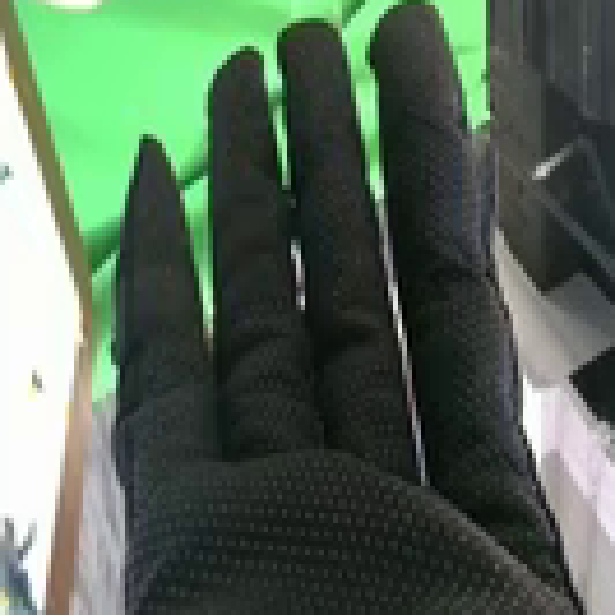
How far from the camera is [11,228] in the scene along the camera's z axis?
361mm

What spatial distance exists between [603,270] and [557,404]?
1.631 feet

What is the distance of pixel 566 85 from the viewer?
2.319 m

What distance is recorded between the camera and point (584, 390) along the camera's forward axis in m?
2.588

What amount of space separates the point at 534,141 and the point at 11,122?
9.000 ft

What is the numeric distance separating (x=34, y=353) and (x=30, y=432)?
0.126 ft

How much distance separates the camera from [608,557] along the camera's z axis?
252.3cm

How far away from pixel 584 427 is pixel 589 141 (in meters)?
0.767

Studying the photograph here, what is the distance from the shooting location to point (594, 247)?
2530 millimetres

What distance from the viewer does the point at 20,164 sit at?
0.395 metres

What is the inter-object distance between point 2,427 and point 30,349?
0.057 metres

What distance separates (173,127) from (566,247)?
2.327 m

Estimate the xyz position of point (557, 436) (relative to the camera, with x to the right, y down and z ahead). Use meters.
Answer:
(1.282, 0.371, 2.690)

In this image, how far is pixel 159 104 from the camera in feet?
4.227

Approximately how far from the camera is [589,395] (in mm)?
2567

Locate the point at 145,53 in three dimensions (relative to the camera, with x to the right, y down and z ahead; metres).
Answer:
(-0.395, -0.350, 1.256)

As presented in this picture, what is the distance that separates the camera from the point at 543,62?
7.952 ft

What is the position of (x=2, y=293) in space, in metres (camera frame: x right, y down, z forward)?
(-0.194, -0.005, 0.332)
